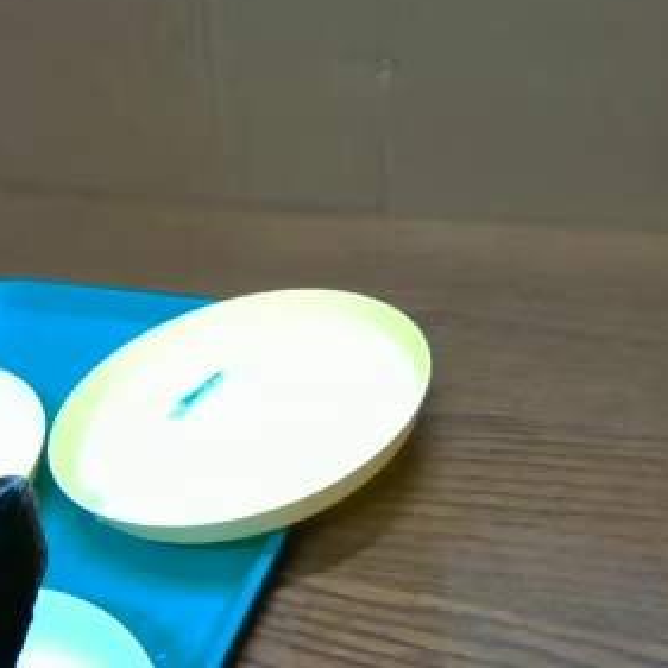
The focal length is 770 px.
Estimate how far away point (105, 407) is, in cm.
39.0
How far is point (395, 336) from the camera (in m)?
0.408
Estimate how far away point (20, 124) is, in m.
0.718
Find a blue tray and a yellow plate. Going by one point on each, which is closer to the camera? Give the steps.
Blue tray: pixel (36, 326), depth ≈ 49.4 cm
Yellow plate: pixel (241, 414), depth ≈ 39.8 cm
Compare the depths: 39.8 < 49.4
Closer to the camera: yellow plate
